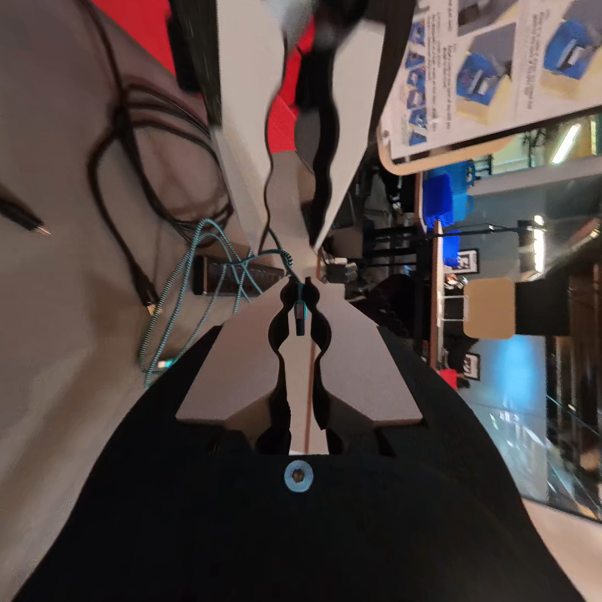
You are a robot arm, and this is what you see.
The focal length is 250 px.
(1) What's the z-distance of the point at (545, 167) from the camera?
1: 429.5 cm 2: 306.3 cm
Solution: 2: 306.3 cm
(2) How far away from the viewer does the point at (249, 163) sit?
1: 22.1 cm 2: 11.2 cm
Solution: 2: 11.2 cm
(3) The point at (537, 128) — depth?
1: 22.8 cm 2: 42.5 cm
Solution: 2: 42.5 cm
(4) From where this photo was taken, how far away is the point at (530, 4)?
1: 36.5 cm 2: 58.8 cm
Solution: 1: 36.5 cm
